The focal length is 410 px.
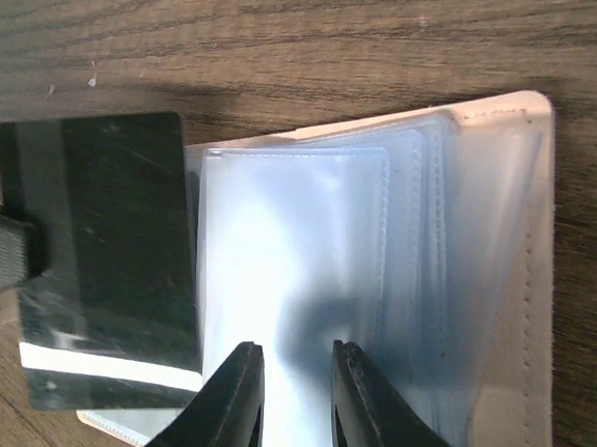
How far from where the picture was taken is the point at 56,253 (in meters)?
0.12

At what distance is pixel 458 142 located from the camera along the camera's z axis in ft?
0.27

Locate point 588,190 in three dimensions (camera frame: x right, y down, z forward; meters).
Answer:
(0.056, -0.006, 0.078)

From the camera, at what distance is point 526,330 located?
79mm

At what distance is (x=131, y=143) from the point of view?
11.3 cm

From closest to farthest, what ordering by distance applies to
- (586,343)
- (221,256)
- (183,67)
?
(586,343)
(221,256)
(183,67)

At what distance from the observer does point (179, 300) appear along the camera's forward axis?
0.11m

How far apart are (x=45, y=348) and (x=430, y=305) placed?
11.2 cm

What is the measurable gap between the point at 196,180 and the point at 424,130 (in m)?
0.07

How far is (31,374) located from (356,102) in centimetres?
12.5

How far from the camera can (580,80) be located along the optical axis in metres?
0.08

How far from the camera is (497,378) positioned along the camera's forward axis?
0.08 m

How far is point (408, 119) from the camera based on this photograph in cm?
9.0

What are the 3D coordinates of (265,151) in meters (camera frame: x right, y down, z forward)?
(-0.009, -0.019, 0.106)

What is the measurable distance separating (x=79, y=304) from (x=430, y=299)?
9.7 centimetres

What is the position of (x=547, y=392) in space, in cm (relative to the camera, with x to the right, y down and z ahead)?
(4.9, 3.3, 7.9)

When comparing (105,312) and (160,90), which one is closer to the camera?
(105,312)

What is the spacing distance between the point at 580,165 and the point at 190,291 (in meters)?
0.10

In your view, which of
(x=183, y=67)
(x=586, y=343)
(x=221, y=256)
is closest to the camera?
(x=586, y=343)

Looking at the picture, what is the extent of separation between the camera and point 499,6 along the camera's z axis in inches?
3.42

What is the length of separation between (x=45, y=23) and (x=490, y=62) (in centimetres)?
20.0

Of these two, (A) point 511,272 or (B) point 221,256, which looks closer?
(A) point 511,272
